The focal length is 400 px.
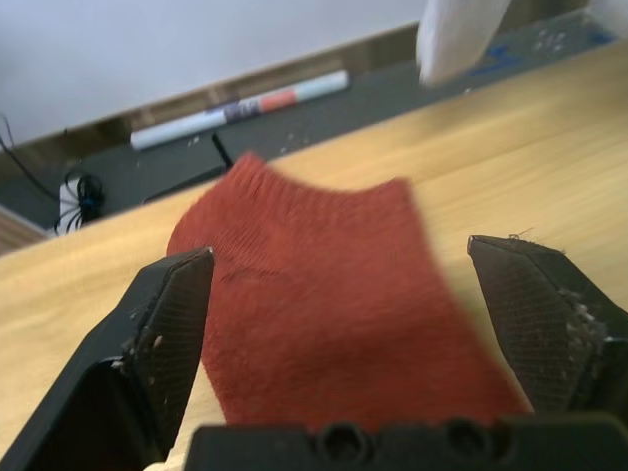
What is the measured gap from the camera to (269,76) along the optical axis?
3.251ft

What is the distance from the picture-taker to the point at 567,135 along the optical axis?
0.17 meters

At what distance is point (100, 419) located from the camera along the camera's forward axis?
61mm

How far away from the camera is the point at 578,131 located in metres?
0.17

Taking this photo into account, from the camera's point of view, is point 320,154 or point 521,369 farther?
point 320,154

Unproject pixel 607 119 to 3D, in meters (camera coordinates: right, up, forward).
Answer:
(0.134, 0.053, 0.174)

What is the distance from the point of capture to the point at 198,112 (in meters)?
1.04

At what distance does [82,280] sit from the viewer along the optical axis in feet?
0.60

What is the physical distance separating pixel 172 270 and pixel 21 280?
6.32 inches

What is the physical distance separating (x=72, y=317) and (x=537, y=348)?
0.605 ft

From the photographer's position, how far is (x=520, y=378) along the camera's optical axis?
8.3cm

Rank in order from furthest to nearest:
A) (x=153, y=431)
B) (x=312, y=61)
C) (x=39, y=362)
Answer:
(x=312, y=61)
(x=39, y=362)
(x=153, y=431)

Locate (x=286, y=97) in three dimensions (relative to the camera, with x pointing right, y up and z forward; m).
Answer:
(-0.072, 0.365, 1.022)

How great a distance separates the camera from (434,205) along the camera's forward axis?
16.5cm

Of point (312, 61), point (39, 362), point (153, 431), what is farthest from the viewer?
point (312, 61)

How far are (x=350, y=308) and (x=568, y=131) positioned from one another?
0.13 m

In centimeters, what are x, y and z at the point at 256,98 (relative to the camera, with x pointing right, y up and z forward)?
(-15.1, 36.3, 102.4)

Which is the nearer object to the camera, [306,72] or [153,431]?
[153,431]

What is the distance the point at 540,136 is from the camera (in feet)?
0.58

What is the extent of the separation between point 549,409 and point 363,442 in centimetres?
4.2

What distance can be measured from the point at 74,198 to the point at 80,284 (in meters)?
0.98

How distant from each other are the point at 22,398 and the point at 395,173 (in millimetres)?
189

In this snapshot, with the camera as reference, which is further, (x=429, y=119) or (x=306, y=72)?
(x=306, y=72)
